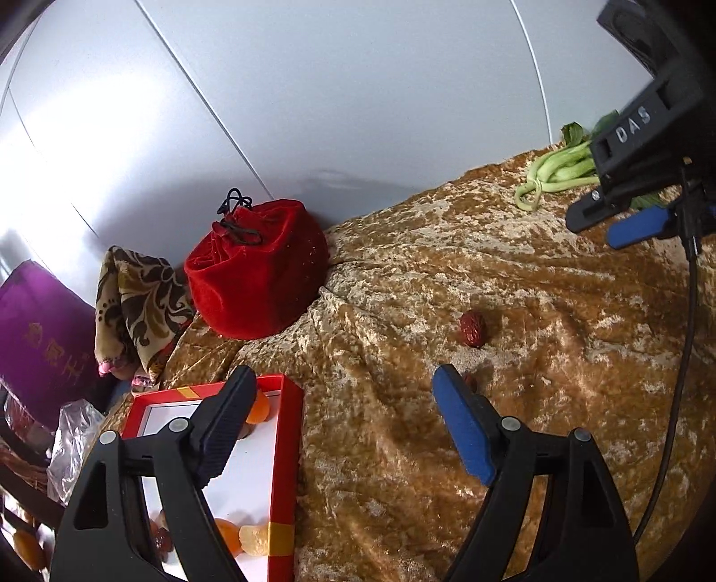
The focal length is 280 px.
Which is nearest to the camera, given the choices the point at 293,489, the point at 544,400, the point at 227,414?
the point at 227,414

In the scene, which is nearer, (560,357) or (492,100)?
(560,357)

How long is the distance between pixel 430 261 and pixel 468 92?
21.1 centimetres

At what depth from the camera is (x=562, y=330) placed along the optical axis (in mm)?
144

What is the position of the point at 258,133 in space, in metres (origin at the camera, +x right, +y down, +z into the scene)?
(-0.102, -0.192, 0.280)

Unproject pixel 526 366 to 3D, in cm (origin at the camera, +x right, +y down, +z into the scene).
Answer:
(12.0, 4.8, 14.9)

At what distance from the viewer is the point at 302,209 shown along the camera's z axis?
0.28m

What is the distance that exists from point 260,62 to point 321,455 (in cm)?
37.7

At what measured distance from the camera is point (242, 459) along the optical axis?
0.608 feet

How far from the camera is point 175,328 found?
1.117 feet

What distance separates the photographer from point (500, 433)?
0.07 metres

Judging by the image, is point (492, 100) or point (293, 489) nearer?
point (293, 489)

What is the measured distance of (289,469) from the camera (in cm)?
15.8

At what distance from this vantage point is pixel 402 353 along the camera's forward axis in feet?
0.64

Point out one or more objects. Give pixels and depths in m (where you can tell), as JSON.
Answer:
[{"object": "pale wall", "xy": [313, 90], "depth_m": 0.243}, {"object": "crumpled gold-brown velvet cloth", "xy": [514, 278], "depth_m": 0.183}, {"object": "brown patterned fabric", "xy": [134, 305], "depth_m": 0.304}, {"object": "purple cushion", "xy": [40, 340]}, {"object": "red velvet drawstring pouch", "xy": [257, 273], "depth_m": 0.241}]

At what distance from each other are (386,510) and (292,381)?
0.12m

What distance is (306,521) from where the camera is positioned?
136 mm

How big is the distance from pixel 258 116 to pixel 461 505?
1.304 ft
